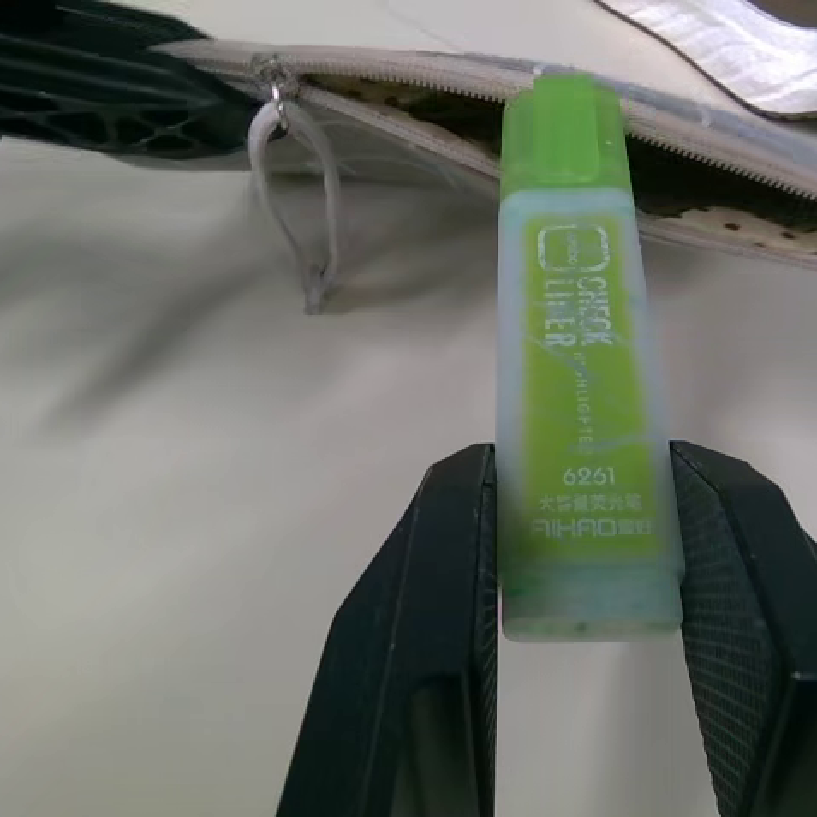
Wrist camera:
<question>Hey, how wide's the light-green highlighter in centimetres? Just the number.</question>
<answer>2</answer>
<question>Where along the depth axis is the light-green highlighter, counting from the camera in centimetres? Just the number.</question>
<answer>10</answer>
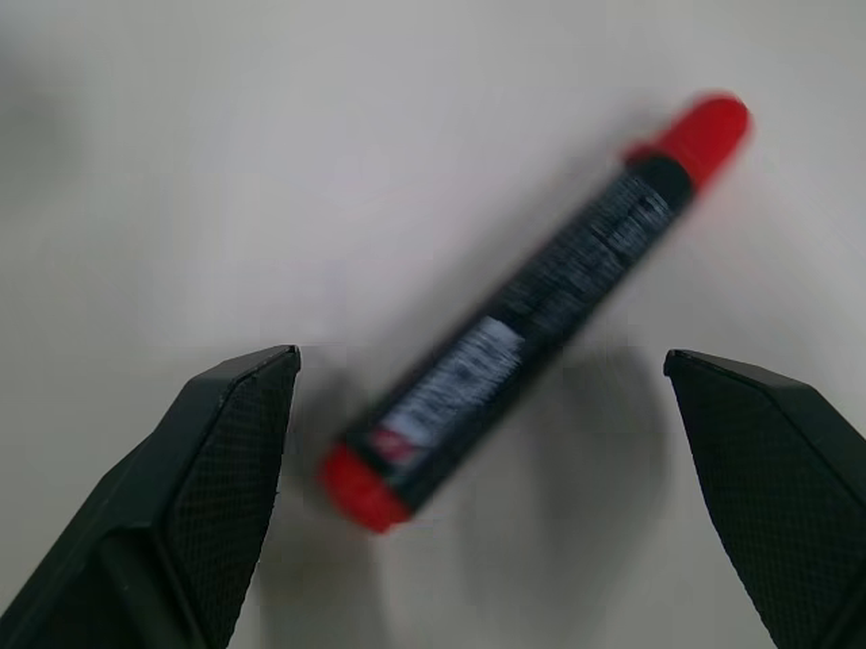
<question>Where along the depth axis is the marker, counting from the camera in centimetres? Just the number.</question>
<answer>10</answer>
